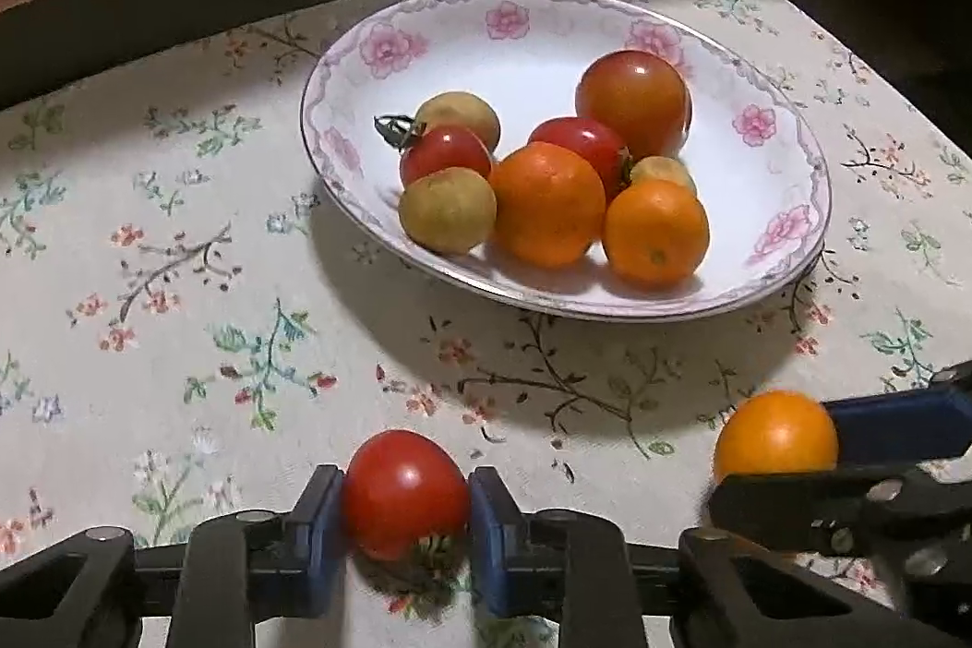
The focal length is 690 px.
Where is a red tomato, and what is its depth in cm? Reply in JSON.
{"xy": [404, 492], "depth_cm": 14.3}
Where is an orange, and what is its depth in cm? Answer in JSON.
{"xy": [548, 192], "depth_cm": 18.6}
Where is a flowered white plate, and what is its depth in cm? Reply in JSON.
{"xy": [517, 46], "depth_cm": 27.5}
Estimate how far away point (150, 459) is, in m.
0.172
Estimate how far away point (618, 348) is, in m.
0.199
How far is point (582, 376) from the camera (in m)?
0.193
